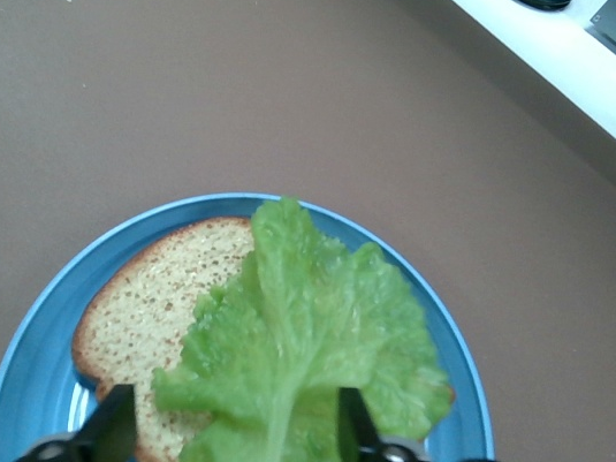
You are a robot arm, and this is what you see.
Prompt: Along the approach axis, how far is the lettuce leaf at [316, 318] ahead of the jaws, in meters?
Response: 0.016m

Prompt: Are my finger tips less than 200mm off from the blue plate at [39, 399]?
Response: Yes

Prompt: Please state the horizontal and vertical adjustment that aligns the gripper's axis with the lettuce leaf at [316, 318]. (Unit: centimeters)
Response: 2.9cm right / 2.8cm up

